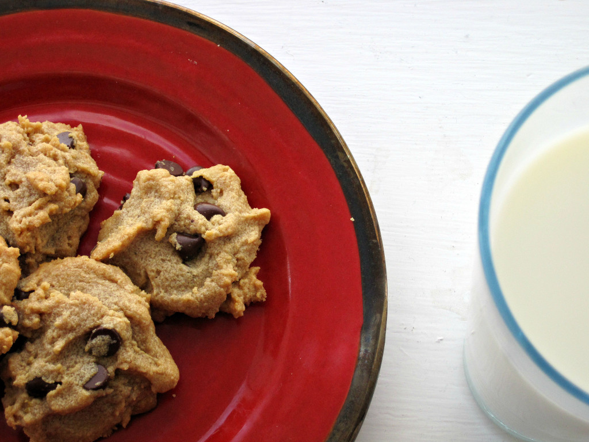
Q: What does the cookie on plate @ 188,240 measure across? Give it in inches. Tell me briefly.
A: Around 2.1in, I'd say.
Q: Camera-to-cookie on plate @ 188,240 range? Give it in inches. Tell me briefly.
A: Depth: 9.9in.
